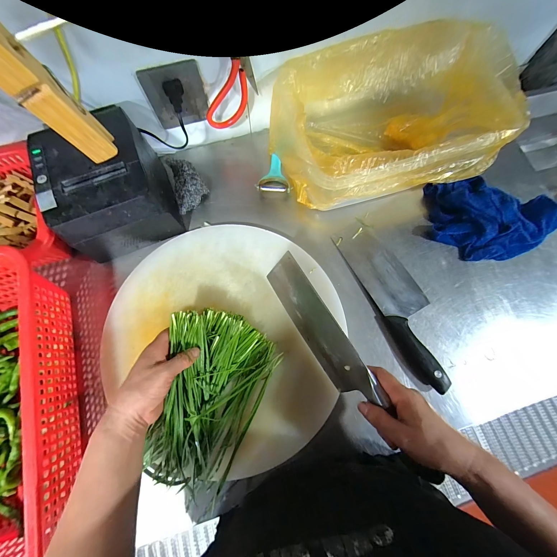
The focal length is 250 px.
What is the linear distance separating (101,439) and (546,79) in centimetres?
98.8

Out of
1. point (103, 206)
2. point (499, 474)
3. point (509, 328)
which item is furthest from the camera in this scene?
point (509, 328)

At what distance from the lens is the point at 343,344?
31.3 centimetres

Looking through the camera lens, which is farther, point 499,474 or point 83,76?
point 83,76

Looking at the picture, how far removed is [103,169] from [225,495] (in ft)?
1.578

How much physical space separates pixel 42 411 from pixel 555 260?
0.789m

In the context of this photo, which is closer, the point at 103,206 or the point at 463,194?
the point at 103,206

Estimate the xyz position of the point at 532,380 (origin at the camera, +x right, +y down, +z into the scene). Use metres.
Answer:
(0.420, 0.169, 0.410)

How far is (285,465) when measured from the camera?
35.1 centimetres

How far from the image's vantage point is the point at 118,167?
338 millimetres

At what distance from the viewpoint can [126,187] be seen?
1.108ft

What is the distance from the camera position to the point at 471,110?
16.20 inches

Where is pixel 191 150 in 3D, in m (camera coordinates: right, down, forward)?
(-0.172, -0.252, 0.488)

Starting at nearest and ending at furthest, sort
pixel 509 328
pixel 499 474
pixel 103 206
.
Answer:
pixel 499 474 < pixel 103 206 < pixel 509 328

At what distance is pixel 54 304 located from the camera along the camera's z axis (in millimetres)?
360

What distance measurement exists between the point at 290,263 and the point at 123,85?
35.8 cm

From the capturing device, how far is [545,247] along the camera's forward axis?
0.426 meters

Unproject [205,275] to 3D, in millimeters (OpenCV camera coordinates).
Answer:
(-118, -4, 404)

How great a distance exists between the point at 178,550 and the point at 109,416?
397 mm

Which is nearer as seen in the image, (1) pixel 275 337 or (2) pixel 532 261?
(1) pixel 275 337

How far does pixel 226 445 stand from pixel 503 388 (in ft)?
1.486

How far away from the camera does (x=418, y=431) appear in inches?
9.88

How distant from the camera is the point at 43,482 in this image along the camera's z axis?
0.273 meters
